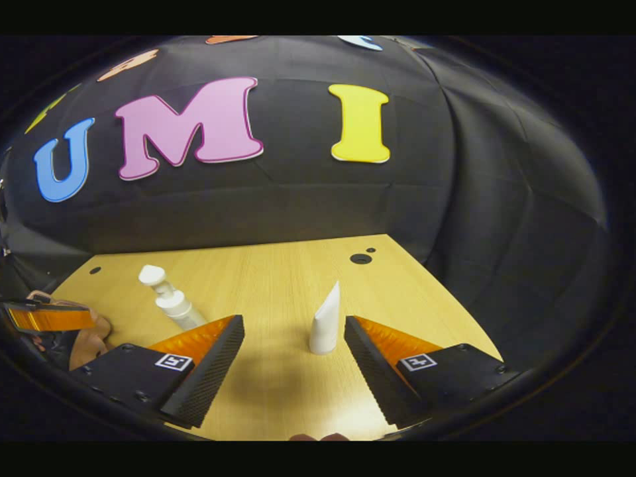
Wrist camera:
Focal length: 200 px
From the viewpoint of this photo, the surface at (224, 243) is 0.534 metres away.
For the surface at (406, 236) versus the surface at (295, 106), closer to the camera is the surface at (295, 106).
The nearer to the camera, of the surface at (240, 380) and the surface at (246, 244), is the surface at (240, 380).
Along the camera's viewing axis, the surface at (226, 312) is 0.325 metres out.
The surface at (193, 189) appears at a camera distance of 0.406 metres.
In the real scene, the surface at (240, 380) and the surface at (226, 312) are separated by 0.165 metres, point to point.
